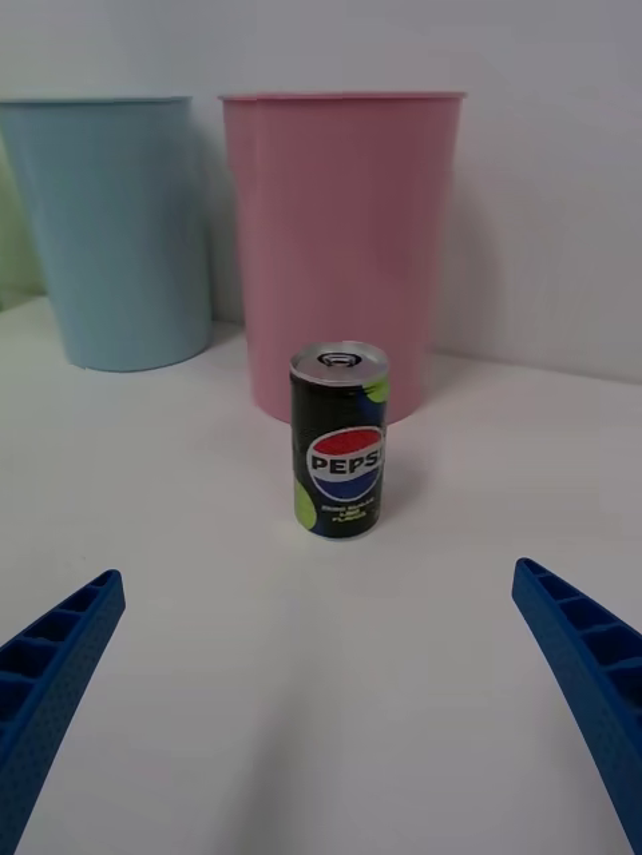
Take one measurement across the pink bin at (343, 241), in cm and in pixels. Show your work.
True size ≈ 14.3 cm
Edges: (238, 257), (439, 257)
Size in pixels = 439 − 238 = 201 px
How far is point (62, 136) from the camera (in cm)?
38.6
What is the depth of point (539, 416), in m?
0.42
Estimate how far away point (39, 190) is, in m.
0.41
